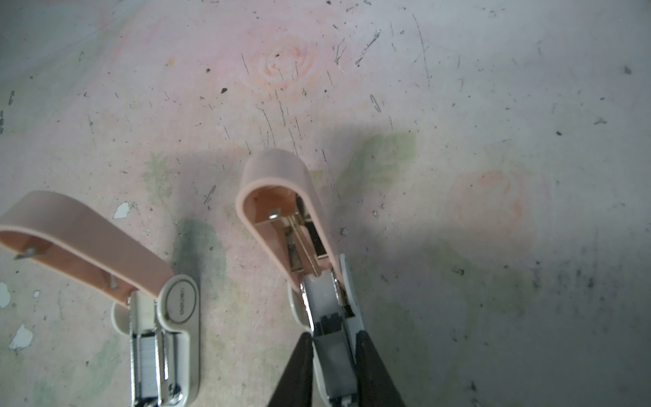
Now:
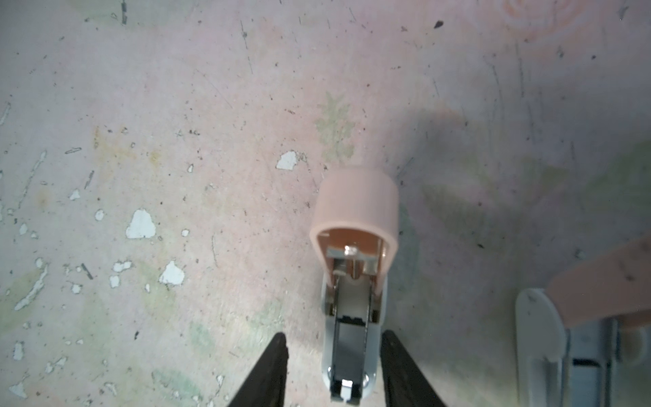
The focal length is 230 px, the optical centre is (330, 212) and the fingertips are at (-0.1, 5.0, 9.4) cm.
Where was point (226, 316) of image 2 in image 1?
[68, 366]
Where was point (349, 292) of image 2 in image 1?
[145, 306]
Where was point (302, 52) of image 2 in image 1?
[133, 127]
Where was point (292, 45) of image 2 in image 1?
[125, 124]
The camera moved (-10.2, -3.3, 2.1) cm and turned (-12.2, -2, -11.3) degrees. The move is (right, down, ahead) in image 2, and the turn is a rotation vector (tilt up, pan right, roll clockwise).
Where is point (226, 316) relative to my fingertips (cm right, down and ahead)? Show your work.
Same point in image 1: (68, 366)
Lens distortion: small
Without the rotation = (68, 366) rotated by (12.2, 2, 11.3) degrees = (89, 254)
Shift in x = 89 − 226 = -137 px
Pixels from centre = 89 − 330 = -241 px
Depth = (focal length × move right − pixels from centre × move ahead) ÷ shift = (230 × (-10.2) − (-241) × 2.1) ÷ (-137) = (-2346 − (-506.1)) ÷ (-137) = -1839.9 ÷ (-137) = 13.4 cm
Right of the camera ≈ -6.1 cm
Down from the camera ≈ 5.7 cm
From the fingertips = (right, down, depth) − fingertips = (-6.1, 5.7, 13.4) − (-0.1, 5.0, 9.4) = (-6.0, 0.7, 4.0) cm
Between the fingers? no
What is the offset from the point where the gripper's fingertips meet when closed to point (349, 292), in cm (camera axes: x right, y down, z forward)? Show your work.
Same point in image 1: (145, 306)
Lens distortion: small
Without the rotation = (145, 306) rotated by (12.2, 2, 11.3) degrees = (156, 218)
Shift in x = 156 − 349 = -193 px
Pixels from centre = 156 − 330 = -174 px
Depth = (focal length × move right − pixels from centre × move ahead) ÷ shift = (230 × (-10.2) − (-174) × 2.1) ÷ (-193) = (-2346 − (-365.4)) ÷ (-193) = -1980.6 ÷ (-193) = 10.3 cm
Right of the camera ≈ 0.8 cm
Down from the camera ≈ 3.3 cm
From the fingertips = (right, down, depth) − fingertips = (0.8, 3.3, 10.3) − (-0.1, 5.0, 9.4) = (0.9, -1.7, 0.9) cm
Between the fingers? no
